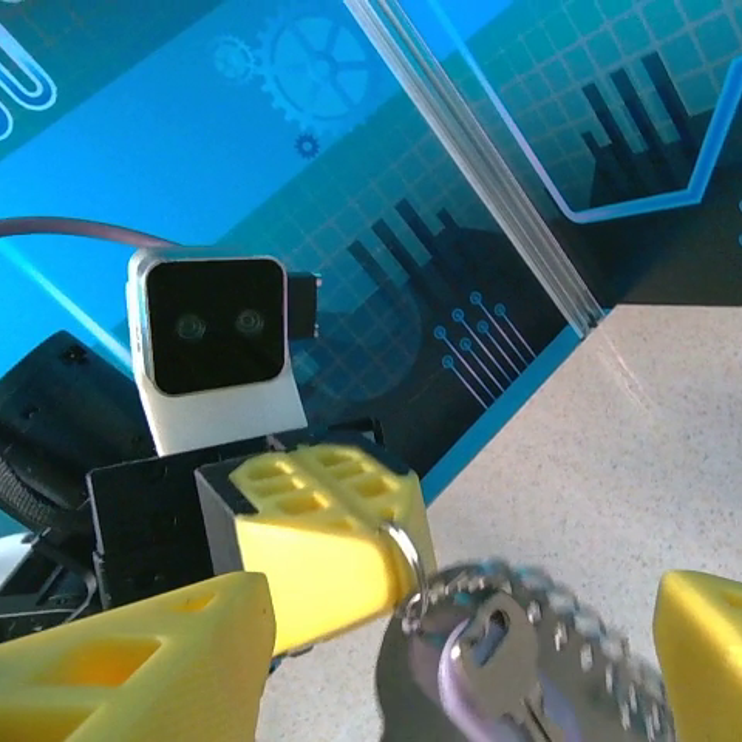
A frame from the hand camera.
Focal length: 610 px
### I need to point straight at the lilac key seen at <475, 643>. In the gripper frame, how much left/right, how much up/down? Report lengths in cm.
0.3 centimeters to the right / 2.6 centimeters down

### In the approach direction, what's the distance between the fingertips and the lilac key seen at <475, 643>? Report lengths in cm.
1.4 centimeters

